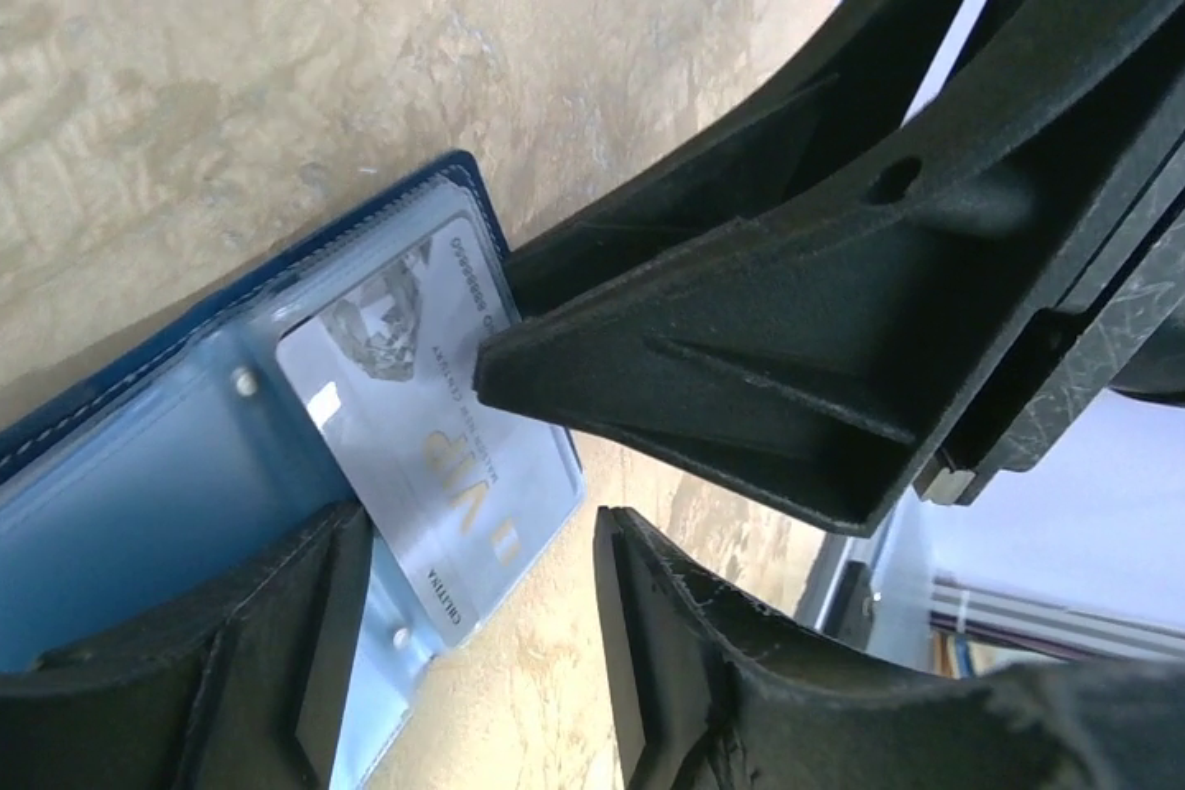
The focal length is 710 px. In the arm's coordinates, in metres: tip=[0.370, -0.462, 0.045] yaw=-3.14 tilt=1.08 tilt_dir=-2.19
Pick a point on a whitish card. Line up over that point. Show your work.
Whitish card: at (428, 428)
Going straight down, the gripper lands at: (439, 508)
Gap right in the image: about -0.004 m
Gap up in the image: about 0.018 m
Image right, in the arm's axes = (cos(yaw), sin(yaw)) = (cos(-3.14), sin(-3.14)) = (-1.000, -0.002)
Image up, in the arm's axes = (-sin(yaw), cos(yaw)) = (0.002, -1.000)
Move = gap right * image right + gap up * image up = -0.004 * (-1.000, -0.002) + 0.018 * (0.002, -1.000) = (0.004, -0.018) m
New position = tip + move = (0.370, -0.462) + (0.004, -0.018) = (0.374, -0.480) m
Length of the move = sqrt(0.004^2 + (-0.018)^2) = 0.018 m
Already lined up (within 0.02 m)? 0.018 < 0.02, so yes
